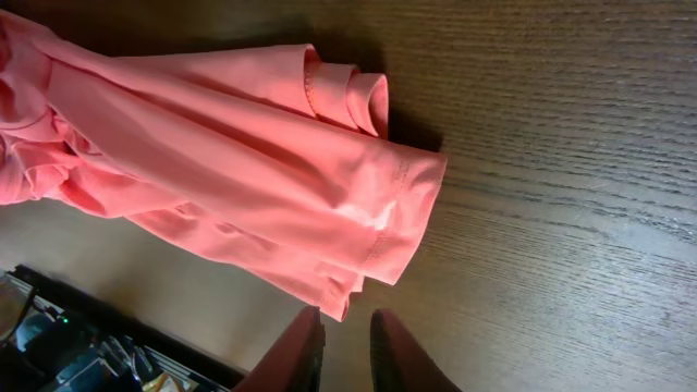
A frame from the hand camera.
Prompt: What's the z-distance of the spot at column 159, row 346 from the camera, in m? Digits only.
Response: 0.475

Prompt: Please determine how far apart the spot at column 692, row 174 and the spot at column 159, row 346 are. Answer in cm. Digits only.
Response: 55.6

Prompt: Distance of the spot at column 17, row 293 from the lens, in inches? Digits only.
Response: 24.2

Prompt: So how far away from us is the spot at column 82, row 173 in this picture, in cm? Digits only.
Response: 25.1

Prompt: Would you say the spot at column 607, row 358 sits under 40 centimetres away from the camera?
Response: Yes

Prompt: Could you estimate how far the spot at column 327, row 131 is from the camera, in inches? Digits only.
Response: 5.9

